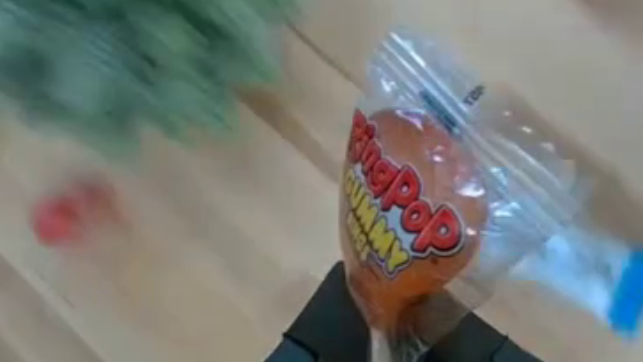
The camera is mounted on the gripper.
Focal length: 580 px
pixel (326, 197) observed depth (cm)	28.8
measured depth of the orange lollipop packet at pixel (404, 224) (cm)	7.6
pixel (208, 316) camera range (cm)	31.6
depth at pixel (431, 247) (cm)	7.3
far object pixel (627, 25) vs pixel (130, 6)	pixel (627, 25)
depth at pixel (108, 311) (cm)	33.7
